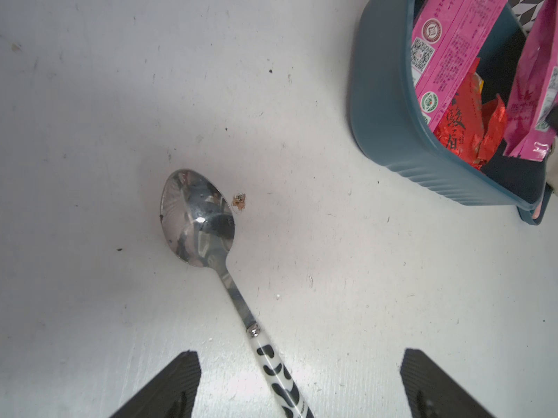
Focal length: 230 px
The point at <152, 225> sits 13 centimeters from the camera.
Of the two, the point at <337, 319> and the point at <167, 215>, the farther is the point at <337, 319>.
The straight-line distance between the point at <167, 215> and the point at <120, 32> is 10 centimeters.
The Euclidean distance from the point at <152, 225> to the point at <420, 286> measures 26 centimeters.
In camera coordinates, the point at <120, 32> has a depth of 13 centimeters.
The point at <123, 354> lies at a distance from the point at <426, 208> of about 29 centimeters.
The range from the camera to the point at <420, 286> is 25 centimeters.
